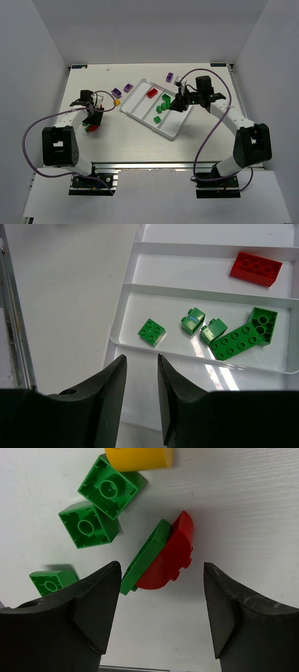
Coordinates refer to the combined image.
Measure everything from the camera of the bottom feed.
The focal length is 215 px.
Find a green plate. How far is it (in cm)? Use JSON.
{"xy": [145, 556], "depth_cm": 15.5}
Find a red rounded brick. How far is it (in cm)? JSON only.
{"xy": [172, 553], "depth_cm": 15.0}
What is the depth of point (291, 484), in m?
0.143
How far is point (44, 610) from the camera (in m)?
0.065
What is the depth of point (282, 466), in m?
0.138
